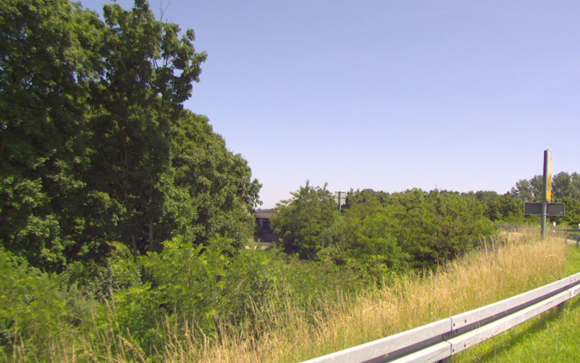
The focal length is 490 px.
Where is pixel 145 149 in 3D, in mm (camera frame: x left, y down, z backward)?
(8203, -1734, -27997)

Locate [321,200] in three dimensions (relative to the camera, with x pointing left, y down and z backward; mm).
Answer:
(-4090, 2370, -64104)

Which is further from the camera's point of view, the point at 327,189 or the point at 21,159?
the point at 327,189

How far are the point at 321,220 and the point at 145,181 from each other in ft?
132

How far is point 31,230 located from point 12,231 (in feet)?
2.78

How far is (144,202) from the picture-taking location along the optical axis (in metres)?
27.6

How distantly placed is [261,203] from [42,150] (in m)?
35.1

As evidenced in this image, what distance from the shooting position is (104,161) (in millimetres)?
28840

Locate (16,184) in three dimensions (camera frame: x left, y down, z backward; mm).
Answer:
(13512, 143, -24106)

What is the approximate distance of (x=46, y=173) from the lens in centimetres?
2543

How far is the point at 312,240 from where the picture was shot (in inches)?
2307

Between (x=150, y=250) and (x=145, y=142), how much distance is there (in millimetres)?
5926

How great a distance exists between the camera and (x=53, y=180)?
2548cm

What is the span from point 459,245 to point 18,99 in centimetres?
2186

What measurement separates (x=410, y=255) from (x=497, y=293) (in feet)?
46.5

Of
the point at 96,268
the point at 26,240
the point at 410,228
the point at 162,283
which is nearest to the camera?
the point at 162,283

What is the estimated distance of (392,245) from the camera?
23.1 metres

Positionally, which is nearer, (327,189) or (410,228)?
(410,228)

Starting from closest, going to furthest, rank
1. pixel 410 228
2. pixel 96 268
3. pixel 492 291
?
pixel 492 291 → pixel 410 228 → pixel 96 268

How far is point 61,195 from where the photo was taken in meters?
29.0

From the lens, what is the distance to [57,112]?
25865mm

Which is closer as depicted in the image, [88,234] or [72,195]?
[72,195]

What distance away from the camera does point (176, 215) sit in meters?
27.3
